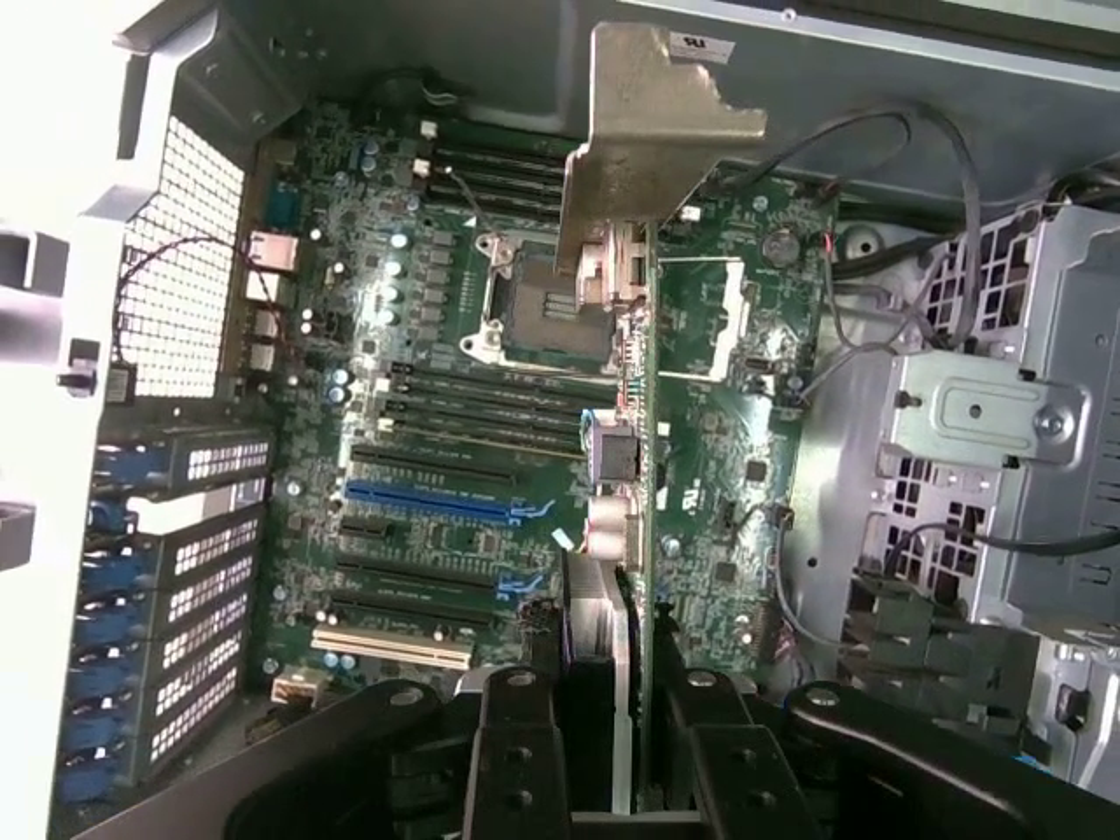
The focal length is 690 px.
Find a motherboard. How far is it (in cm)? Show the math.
Position in the image: (448, 389)
Opposite edges: (269, 395), (794, 459)
Apparent span = sqrt((794 - 269)**2 + (459 - 395)**2) = 529 px
Physical span ~ 29.1 cm
Depth = focal length * physical span / apparent span = 690 * 29.1 / 529 = 38.0 cm
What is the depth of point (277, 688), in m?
0.358
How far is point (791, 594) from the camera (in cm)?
39.9
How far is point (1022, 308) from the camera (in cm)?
31.3
